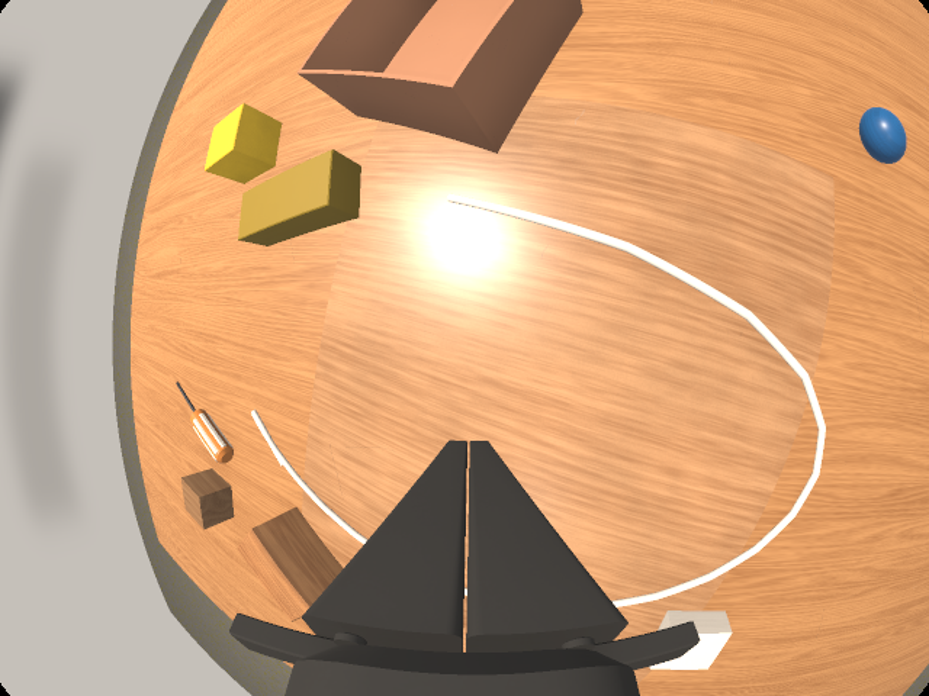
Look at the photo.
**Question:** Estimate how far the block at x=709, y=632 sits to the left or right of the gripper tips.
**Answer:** 12.7 cm right

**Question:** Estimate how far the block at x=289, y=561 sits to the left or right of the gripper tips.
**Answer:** 11.9 cm left

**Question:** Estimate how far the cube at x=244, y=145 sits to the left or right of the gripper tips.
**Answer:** 16.6 cm left

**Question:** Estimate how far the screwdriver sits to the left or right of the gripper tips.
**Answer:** 22.6 cm left

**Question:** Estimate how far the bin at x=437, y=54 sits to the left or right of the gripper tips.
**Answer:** 2.1 cm left

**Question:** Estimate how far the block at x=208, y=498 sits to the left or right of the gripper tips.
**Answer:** 23.2 cm left

